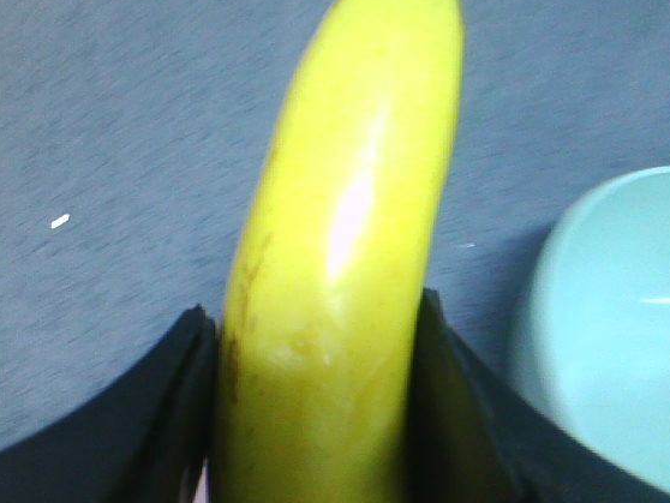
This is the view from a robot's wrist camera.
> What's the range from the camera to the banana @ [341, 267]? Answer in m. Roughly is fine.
~0.10 metres
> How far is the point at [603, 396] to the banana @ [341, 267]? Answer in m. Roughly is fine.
~0.27 metres
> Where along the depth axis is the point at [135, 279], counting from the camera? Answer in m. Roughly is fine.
~0.32 metres
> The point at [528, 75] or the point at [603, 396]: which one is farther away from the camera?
The point at [528, 75]
